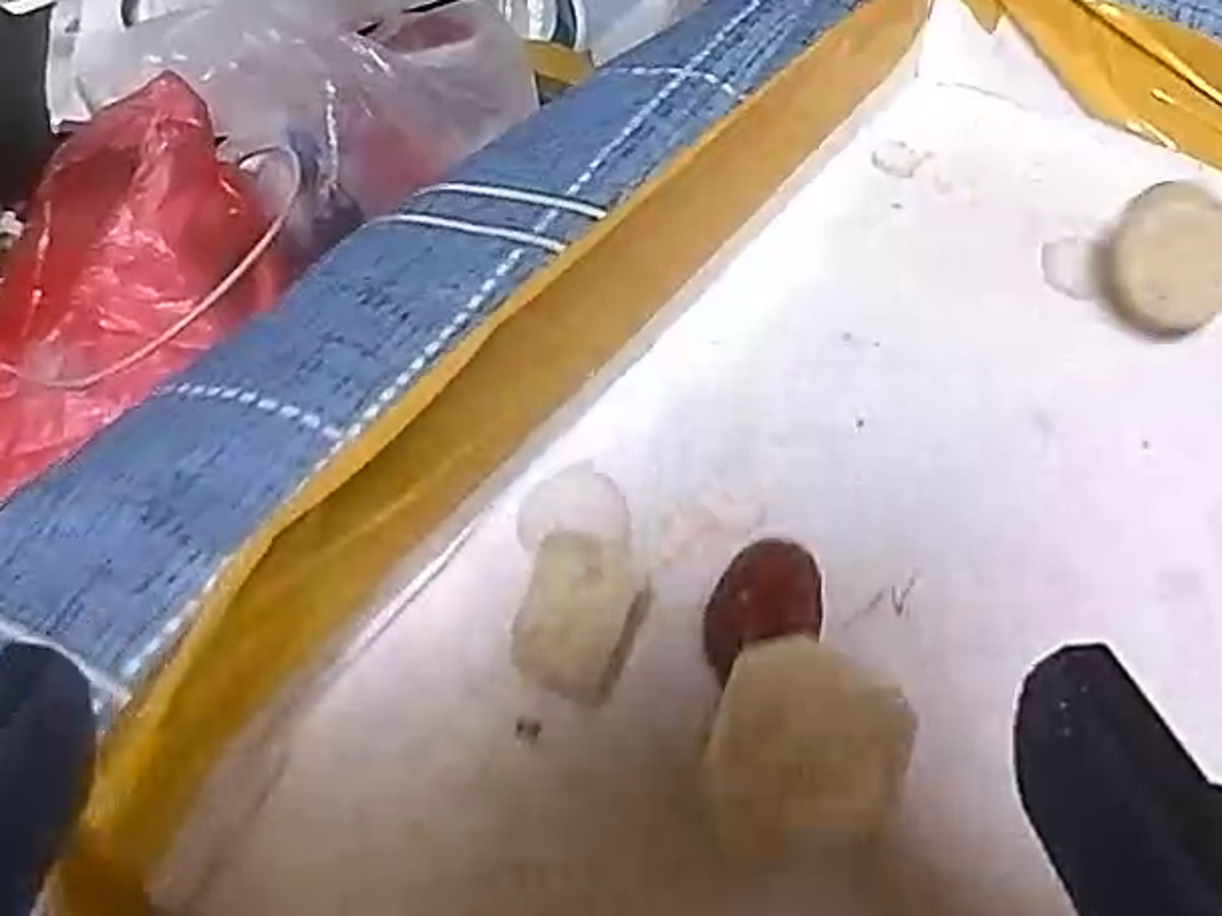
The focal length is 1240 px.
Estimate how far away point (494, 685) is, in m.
0.200
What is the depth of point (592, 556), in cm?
22.0
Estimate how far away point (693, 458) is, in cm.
23.8
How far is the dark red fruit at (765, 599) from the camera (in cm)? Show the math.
Physical span: about 2.2 cm
Edges: (702, 628), (820, 575)
Span in the image = sqrt((820 - 702)^2 + (628 - 575)^2) = 129 px
Depth = focal length * physical span / span in the image = 1240 * 2.2 / 129 = 21.1 cm
